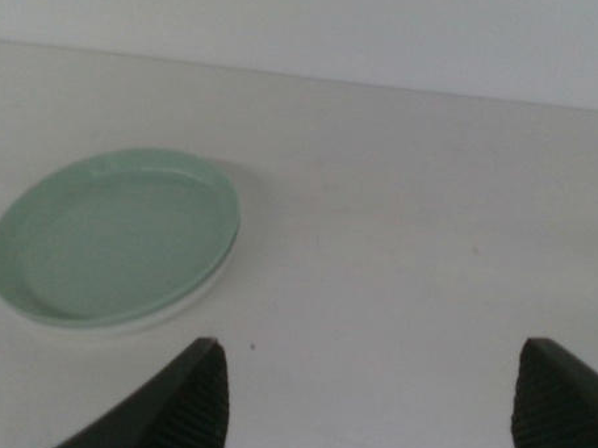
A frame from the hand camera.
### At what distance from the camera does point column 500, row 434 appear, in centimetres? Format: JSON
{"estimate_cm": 35.5}

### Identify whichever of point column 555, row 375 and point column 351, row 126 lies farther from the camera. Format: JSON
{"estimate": "point column 351, row 126"}

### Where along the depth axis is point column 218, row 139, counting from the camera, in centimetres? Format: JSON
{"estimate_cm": 57.0}

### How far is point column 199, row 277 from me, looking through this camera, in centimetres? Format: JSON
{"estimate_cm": 42.7}

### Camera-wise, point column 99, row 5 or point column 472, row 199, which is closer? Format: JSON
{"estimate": "point column 472, row 199"}

